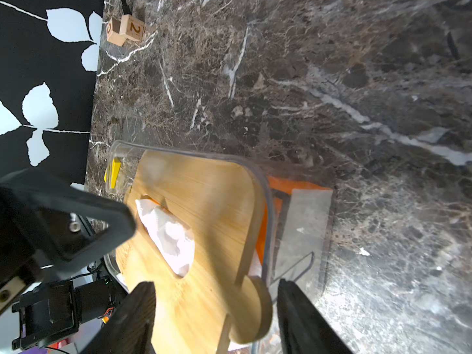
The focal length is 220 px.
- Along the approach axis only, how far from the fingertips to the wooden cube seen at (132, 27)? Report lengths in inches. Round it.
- 15 inches along the approach axis.
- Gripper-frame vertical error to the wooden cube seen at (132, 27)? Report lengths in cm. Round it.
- Move 12 centimetres up.
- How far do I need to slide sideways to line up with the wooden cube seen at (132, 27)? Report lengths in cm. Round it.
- 14 centimetres to the left, more or less.
